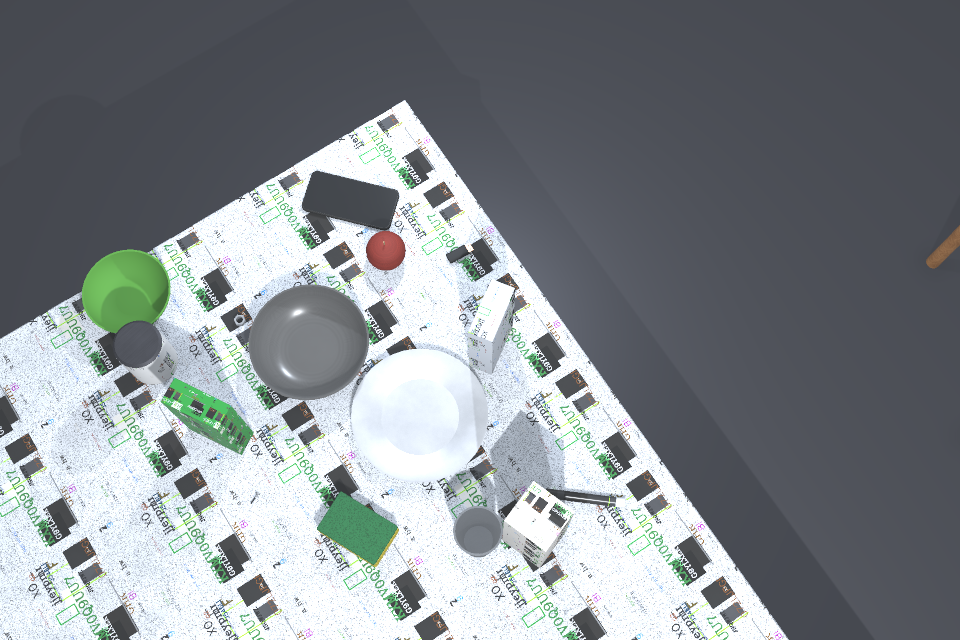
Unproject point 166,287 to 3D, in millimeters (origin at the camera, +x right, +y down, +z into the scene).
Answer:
(-497, -52, 1982)

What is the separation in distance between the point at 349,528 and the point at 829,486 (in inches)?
43.94

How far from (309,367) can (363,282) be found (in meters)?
0.164

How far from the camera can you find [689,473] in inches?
99.50

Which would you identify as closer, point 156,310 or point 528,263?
point 156,310

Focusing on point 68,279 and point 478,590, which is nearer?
point 478,590

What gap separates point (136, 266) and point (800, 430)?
1361 millimetres

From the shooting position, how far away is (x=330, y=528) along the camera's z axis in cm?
185.6

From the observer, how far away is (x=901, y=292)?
264.0cm

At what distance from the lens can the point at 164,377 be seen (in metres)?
1.942

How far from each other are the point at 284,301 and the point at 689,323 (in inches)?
39.07

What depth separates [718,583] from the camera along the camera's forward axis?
6.123 ft

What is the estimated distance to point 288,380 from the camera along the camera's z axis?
1.951m

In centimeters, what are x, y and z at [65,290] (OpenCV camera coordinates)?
(-87.9, -6.3, 265.0)

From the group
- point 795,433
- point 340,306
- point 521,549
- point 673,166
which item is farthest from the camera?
point 673,166

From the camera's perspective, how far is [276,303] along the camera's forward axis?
6.445 feet

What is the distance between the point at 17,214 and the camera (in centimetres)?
270.2
